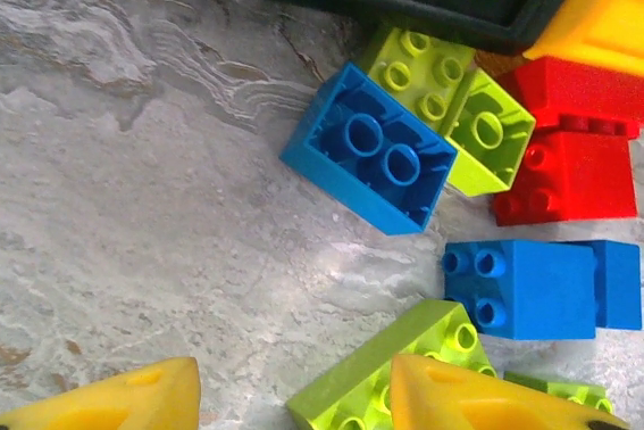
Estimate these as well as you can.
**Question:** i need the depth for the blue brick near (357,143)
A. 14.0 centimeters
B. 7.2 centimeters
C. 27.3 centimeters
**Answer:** A

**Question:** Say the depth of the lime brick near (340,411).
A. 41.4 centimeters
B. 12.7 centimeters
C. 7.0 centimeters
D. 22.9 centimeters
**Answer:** B

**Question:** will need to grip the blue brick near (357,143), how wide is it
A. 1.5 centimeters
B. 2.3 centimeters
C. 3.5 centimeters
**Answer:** C

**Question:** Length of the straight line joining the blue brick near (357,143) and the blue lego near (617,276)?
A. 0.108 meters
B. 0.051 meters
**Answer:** A

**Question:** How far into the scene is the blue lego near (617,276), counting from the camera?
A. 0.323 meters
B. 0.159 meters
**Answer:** B

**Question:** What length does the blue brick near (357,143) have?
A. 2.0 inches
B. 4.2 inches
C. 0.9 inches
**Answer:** A

